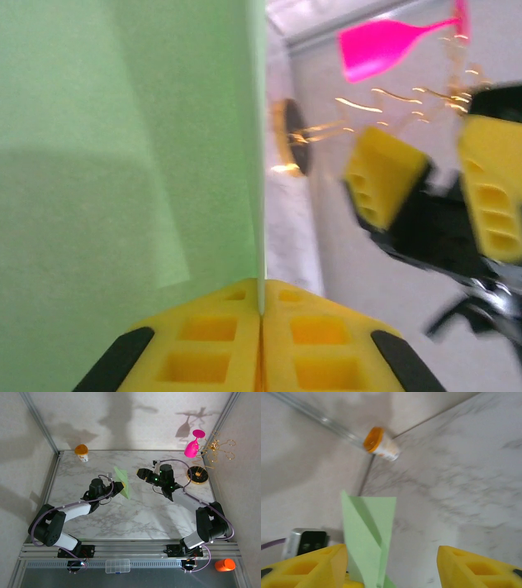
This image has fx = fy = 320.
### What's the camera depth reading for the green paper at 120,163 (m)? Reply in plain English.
Maybe 0.137 m.

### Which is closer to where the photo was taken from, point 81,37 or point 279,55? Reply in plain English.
point 81,37

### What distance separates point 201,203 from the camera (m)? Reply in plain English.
0.140 m or so.

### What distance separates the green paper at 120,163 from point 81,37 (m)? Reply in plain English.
About 0.054 m.

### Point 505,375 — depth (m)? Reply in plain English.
Close to 0.576 m.

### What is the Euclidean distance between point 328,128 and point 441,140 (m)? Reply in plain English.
I'd say 0.229 m.

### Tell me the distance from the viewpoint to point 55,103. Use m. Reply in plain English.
It's roughly 0.130 m from the lens.

